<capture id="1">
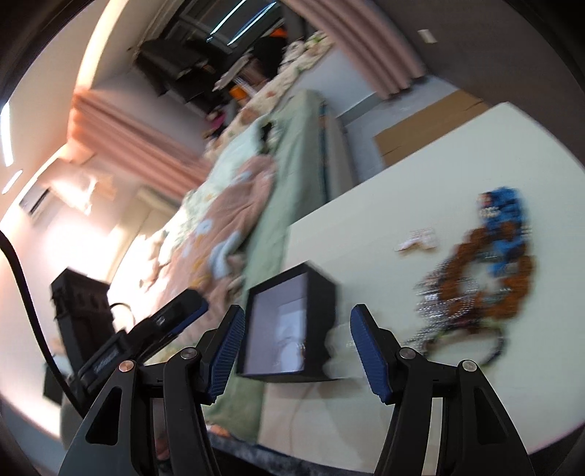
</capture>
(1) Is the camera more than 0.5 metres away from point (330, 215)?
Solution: no
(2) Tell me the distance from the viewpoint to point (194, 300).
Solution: 0.149 metres or so.
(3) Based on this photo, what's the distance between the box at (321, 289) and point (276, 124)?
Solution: Estimated: 0.936 metres.
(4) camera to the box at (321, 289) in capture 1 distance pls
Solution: About 0.229 metres from the camera.
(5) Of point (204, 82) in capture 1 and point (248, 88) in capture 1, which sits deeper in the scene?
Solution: Point (204, 82) in capture 1 is further.
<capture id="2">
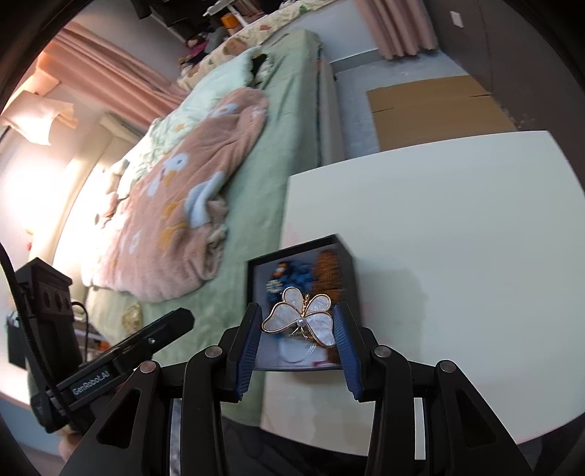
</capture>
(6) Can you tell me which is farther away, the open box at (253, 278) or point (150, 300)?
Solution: It's point (150, 300).
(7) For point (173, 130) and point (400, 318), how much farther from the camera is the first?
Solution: 0.555 metres farther.
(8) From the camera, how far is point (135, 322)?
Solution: The depth is 0.445 metres.
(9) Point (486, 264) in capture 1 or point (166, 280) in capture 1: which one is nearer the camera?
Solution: Point (486, 264) in capture 1, it seems.
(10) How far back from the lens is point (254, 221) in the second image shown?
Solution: I'd say 0.354 metres.
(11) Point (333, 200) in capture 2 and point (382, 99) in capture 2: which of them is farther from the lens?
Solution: Point (382, 99) in capture 2 is more distant.
